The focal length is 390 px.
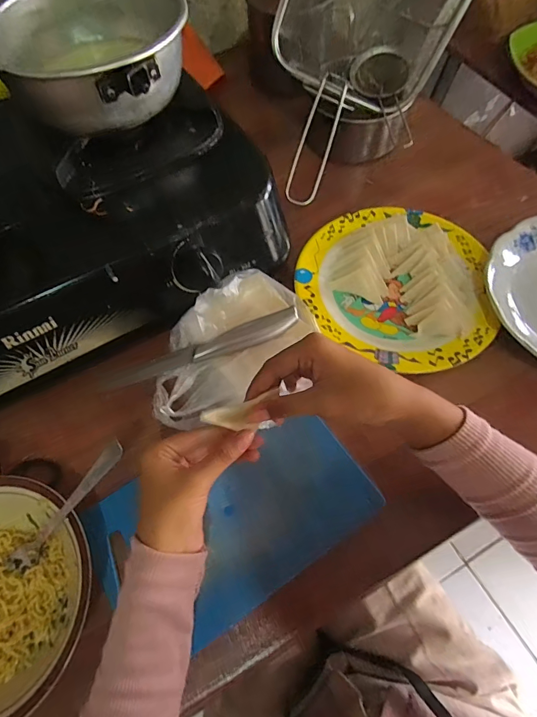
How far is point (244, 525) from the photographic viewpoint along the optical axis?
350 mm

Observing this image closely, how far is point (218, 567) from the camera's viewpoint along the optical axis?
0.33 m

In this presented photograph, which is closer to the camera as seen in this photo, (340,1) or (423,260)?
(423,260)

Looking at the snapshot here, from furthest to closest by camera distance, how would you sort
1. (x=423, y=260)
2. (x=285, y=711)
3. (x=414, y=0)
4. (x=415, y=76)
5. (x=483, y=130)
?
(x=483, y=130)
(x=414, y=0)
(x=415, y=76)
(x=423, y=260)
(x=285, y=711)

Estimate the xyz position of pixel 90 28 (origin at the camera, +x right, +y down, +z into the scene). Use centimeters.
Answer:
(-20.4, -37.6, 43.2)

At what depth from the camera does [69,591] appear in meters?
0.31

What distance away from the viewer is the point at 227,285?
0.38m

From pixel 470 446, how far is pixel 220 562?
0.22m

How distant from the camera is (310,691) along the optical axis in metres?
0.37

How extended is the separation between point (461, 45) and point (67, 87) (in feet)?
2.44

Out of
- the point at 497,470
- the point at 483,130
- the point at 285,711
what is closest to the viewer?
the point at 497,470

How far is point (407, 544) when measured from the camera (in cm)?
42.2

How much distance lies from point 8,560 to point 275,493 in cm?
24.0

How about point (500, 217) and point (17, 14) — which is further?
point (500, 217)

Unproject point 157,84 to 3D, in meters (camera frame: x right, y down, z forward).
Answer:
(-0.108, -0.261, 0.367)

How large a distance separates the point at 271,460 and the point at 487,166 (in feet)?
1.63

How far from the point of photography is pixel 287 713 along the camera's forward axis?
1.178ft

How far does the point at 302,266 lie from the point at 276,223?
0.06 meters

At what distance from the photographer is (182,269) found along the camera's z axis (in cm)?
39.6

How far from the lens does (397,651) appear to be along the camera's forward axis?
0.39 m

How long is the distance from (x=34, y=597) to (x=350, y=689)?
0.950 feet

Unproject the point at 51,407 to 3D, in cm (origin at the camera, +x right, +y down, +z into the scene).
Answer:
(-23.8, 5.3, 40.7)

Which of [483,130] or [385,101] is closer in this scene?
[385,101]
